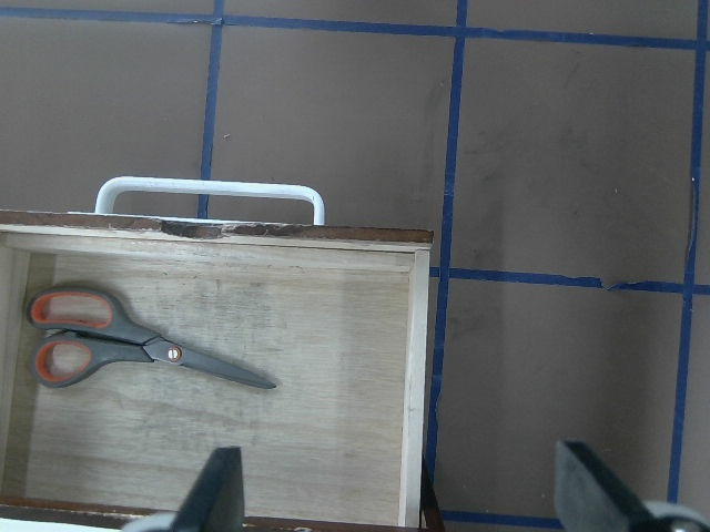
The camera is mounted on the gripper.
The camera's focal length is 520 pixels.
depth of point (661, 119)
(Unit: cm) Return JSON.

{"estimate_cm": 49.7}

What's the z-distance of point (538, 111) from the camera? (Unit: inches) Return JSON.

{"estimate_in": 19.7}

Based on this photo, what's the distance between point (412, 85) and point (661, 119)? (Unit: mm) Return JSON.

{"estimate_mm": 244}

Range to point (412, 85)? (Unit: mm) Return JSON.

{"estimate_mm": 505}

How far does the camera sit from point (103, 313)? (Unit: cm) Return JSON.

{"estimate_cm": 39.8}

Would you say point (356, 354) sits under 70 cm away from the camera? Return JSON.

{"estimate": true}

